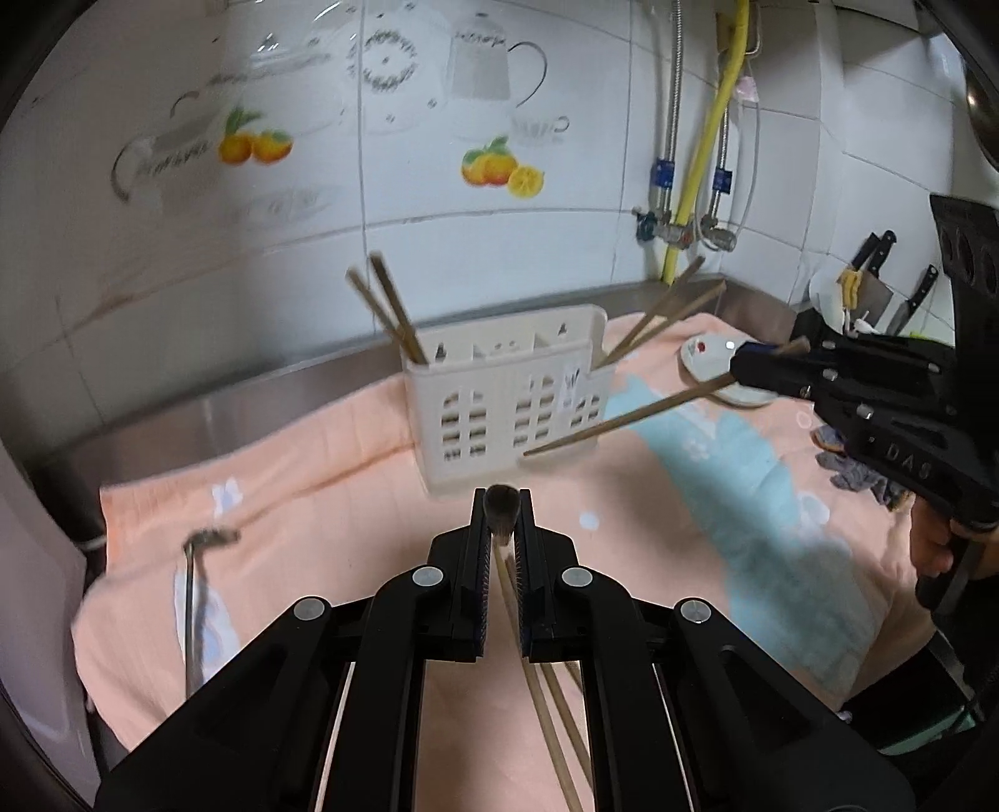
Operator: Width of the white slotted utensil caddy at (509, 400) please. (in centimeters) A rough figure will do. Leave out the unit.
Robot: 12
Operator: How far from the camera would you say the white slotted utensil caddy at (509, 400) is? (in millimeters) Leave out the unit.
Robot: 307
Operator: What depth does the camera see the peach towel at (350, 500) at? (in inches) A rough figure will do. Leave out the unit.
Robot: 13
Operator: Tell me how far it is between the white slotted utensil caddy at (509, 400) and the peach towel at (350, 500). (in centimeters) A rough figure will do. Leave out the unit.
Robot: 18
